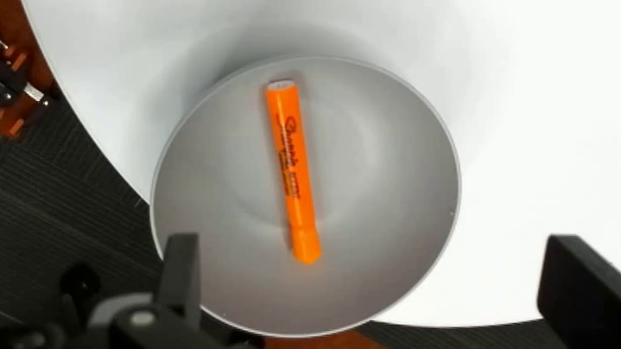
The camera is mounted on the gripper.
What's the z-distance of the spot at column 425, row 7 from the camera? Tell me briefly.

Roughly 0.384 meters.

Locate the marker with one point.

column 293, row 170

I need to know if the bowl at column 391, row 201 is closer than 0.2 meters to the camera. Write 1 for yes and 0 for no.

0

